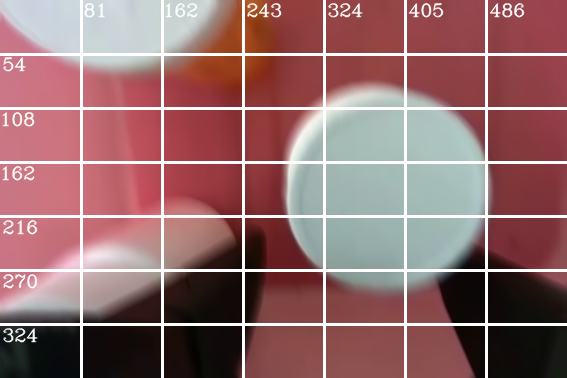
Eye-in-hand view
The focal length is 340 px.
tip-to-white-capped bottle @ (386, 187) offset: Right: 0 cm, up: 4 cm, back: 4 cm.
